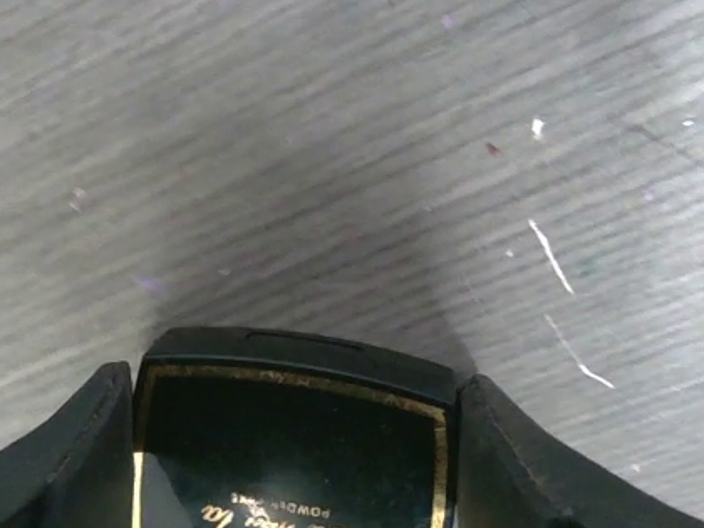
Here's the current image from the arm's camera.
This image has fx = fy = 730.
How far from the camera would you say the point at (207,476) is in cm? 12.7
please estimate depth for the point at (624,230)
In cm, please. 14.1
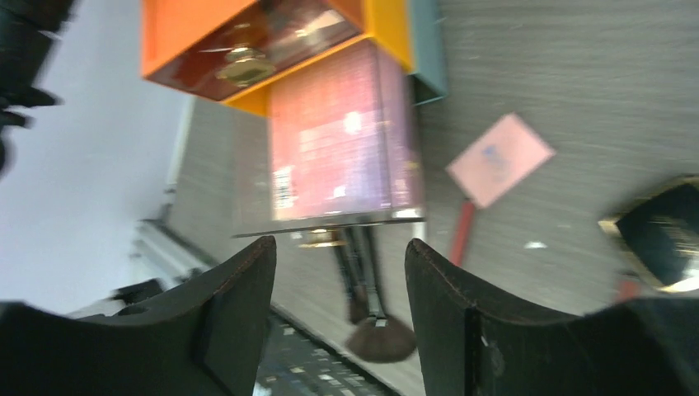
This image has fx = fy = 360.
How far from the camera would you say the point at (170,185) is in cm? 66.8
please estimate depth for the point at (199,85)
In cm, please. 28.5
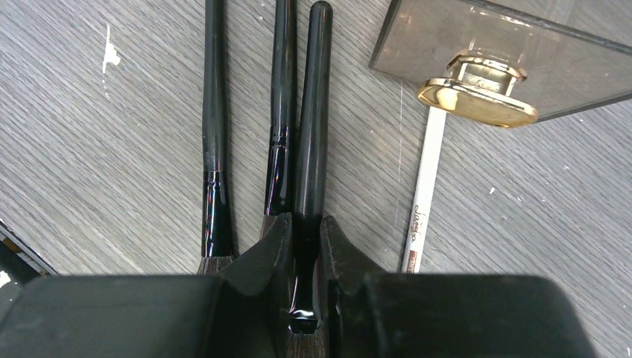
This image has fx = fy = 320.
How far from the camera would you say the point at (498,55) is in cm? 10.2
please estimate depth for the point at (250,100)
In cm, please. 15.6
